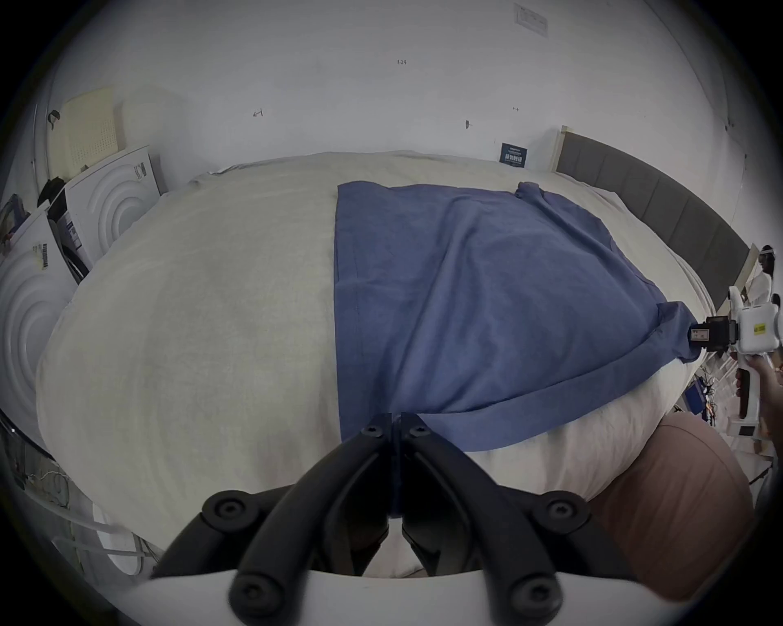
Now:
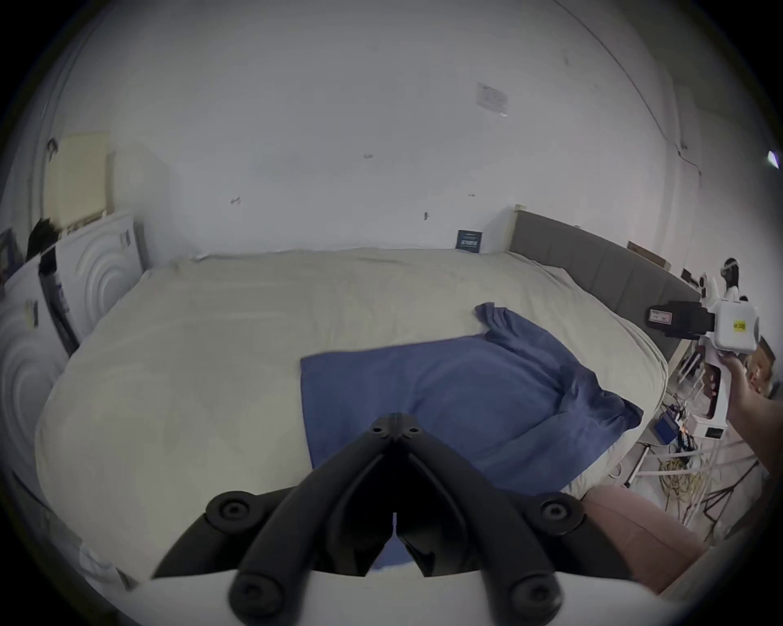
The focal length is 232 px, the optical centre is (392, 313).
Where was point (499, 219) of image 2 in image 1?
[545, 138]
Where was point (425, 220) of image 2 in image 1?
[466, 128]
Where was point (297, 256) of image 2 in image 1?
[327, 156]
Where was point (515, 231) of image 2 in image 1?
[562, 152]
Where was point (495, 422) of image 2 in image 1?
[578, 295]
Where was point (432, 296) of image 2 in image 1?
[482, 183]
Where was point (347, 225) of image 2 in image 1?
[381, 129]
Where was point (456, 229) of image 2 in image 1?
[499, 141]
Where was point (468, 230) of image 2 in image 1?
[512, 144]
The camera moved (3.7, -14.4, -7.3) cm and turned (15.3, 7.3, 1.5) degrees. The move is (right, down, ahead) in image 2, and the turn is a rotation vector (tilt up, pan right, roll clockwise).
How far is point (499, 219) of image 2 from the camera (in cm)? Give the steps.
In image 1: (545, 138)
Lens distortion: too large to triangulate
Depth by eye ≈ 129.1 cm
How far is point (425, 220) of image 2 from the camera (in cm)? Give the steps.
In image 1: (466, 128)
Lens distortion: too large to triangulate
Depth by eye ≈ 118.8 cm
